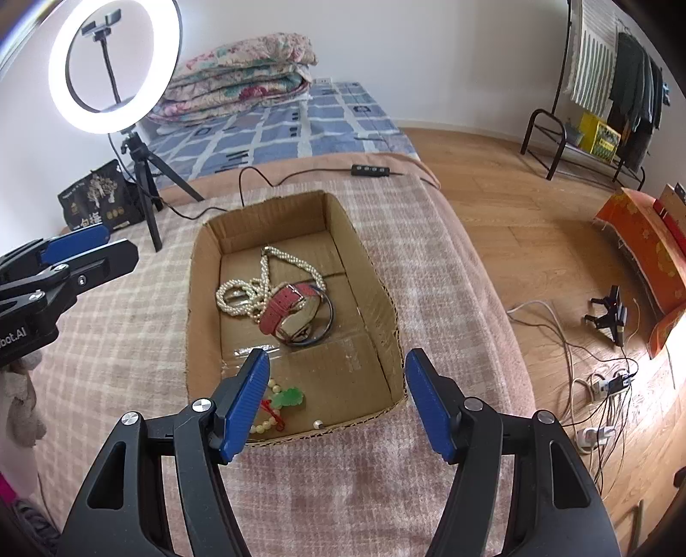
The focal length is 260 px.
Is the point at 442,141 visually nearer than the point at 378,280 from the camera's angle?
No

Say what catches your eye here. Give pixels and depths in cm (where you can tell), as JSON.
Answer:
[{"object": "white pearl necklace", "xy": [245, 291]}, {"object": "dark bangle", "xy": [329, 325]}, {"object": "shallow cardboard box", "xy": [373, 274], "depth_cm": 23.2}, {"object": "loose pearl", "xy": [317, 424]}, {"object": "green pendant", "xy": [290, 396], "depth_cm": 21.5}, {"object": "tripod", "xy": [142, 180], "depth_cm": 31.1}]

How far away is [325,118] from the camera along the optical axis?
0.712 m

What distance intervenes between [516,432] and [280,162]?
0.547 meters

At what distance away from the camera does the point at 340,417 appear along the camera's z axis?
21.0 cm

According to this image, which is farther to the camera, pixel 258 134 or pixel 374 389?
pixel 258 134

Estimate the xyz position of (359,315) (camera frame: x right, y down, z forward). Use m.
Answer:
(0.023, 0.032, 0.273)

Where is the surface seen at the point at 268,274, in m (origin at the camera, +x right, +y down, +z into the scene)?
(-0.082, -0.013, 0.305)

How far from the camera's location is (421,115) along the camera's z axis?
1324 millimetres

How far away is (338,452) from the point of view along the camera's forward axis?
195 millimetres

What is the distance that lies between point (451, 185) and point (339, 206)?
912 mm

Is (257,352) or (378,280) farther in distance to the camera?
(378,280)

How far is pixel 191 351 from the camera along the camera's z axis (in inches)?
7.65

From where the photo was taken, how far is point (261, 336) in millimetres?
262

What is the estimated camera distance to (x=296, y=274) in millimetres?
303

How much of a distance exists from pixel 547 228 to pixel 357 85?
1110 mm

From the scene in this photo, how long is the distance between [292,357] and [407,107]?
1.607 metres

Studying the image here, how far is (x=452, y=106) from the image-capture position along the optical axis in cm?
124.6
